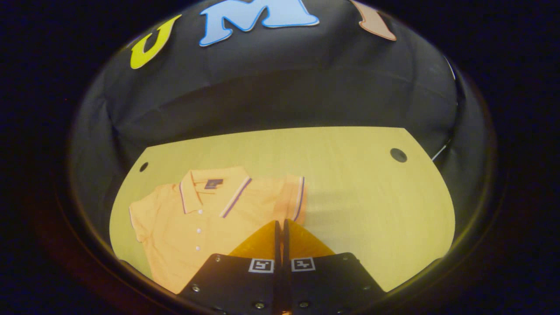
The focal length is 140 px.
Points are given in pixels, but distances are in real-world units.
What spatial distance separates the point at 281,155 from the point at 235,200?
0.542 ft

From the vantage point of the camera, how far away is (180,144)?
46.0 centimetres

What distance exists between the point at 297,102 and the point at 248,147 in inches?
8.07

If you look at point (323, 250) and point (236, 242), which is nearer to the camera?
point (323, 250)

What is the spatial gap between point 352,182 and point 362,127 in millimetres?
270

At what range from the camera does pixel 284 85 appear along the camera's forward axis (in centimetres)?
33.5

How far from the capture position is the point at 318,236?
18.3 cm

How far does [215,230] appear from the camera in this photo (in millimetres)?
192

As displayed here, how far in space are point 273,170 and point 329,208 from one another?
151 millimetres

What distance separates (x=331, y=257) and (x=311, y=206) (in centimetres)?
16.8

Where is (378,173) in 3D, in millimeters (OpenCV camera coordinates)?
(217, 32, 255)

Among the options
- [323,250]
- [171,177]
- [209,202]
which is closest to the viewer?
[323,250]

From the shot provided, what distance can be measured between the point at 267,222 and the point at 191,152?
36.9 cm

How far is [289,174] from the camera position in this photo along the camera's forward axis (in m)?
0.292

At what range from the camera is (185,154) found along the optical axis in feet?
1.298

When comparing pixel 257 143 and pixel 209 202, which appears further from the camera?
pixel 257 143

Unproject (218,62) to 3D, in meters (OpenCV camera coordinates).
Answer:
(-0.179, -0.324, 0.276)

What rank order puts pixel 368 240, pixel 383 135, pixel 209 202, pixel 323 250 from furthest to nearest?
pixel 383 135, pixel 209 202, pixel 368 240, pixel 323 250

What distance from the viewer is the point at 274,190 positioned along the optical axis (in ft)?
0.848

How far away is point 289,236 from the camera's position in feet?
0.340

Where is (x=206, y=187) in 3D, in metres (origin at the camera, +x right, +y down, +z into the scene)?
(-0.164, 0.067, 0.275)

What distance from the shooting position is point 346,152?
1.063 ft

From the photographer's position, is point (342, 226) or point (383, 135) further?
point (383, 135)
